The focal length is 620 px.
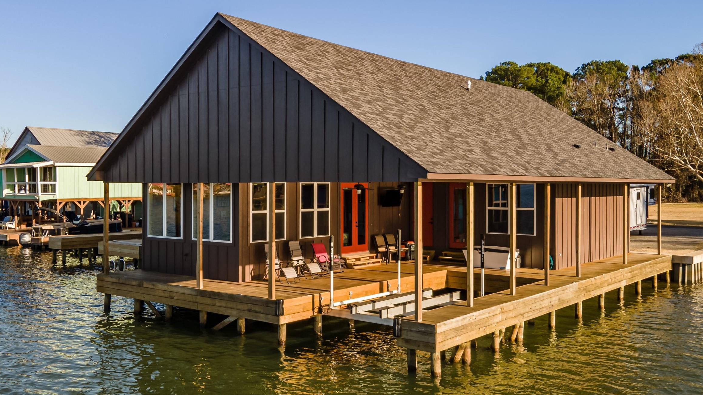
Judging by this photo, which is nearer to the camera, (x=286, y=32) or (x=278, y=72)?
(x=278, y=72)

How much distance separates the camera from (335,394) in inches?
405

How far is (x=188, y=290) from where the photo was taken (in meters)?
14.0

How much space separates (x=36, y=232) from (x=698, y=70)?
4905cm

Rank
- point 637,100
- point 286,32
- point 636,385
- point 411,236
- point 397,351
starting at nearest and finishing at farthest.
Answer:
point 636,385 → point 397,351 → point 286,32 → point 411,236 → point 637,100

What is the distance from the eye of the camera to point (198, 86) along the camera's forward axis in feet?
48.4

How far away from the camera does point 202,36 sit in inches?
567

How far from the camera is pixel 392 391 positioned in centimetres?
1039

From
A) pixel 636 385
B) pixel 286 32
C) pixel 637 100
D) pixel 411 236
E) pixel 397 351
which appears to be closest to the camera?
pixel 636 385

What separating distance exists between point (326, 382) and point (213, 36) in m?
8.45

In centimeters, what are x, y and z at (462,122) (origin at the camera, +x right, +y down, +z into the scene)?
(276, -186, 1539)

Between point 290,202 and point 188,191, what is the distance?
108 inches

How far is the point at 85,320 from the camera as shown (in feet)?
52.1

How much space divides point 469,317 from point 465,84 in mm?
11126

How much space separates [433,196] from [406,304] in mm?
7019

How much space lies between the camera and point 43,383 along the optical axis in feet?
35.7

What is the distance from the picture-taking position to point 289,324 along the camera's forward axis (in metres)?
14.9

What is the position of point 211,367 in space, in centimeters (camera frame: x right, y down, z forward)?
(-270, 326, 1179)

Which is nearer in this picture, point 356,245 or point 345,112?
point 345,112

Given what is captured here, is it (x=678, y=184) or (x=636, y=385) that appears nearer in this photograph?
(x=636, y=385)

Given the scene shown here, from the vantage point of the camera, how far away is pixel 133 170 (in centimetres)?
1608

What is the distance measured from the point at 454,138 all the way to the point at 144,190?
886cm

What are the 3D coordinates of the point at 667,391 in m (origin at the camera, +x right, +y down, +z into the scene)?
(5.28, 3.25, 10.61)
